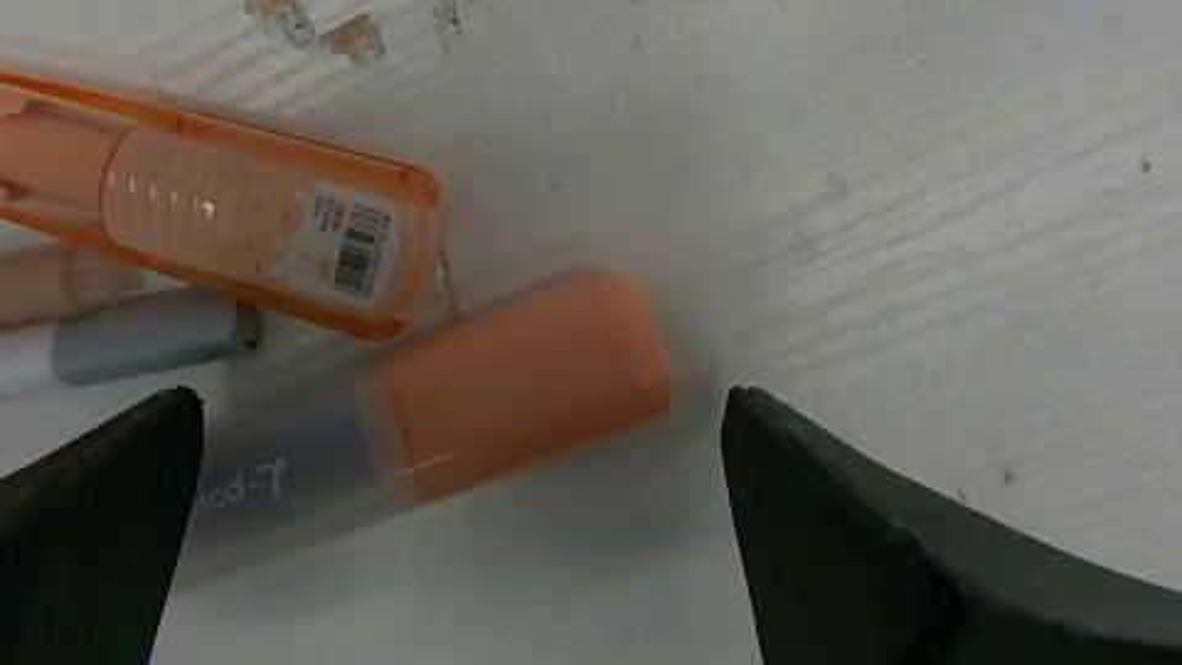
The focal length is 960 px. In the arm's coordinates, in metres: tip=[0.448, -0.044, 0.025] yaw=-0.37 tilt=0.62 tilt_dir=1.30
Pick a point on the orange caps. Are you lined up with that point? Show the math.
Orange caps: pixel (525, 382)
Going straight down, the gripper lands at: (474, 397)
Offset right in the picture ~ 0.009 m
Offset up in the picture ~ 0.005 m
Picture right, in the arm's axes = (cos(yaw), sin(yaw)) = (cos(-0.37), sin(-0.37)) = (0.932, -0.362)
Picture up, in the arm's axes = (-sin(yaw), cos(yaw)) = (0.362, 0.932)
Move = offset right * picture right + offset up * picture up = 0.009 * (0.932, -0.362) + 0.005 * (0.362, 0.932) = (0.010, 0.001) m
Goal = tip + move = (0.448, -0.044) + (0.010, 0.001) = (0.458, -0.043) m
Length of the move = sqrt(0.010**2 + 0.001**2) = 0.010 m
Lined up (within 0.02 m)? 0.010 < 0.02, so yes
